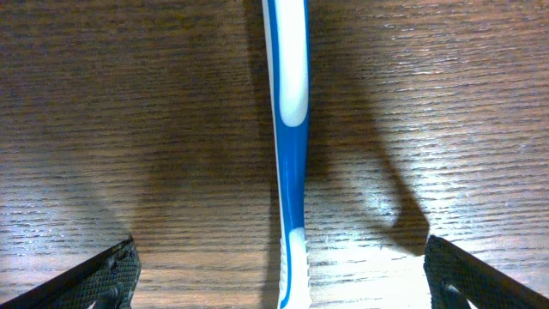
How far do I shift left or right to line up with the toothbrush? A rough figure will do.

3 millimetres right.

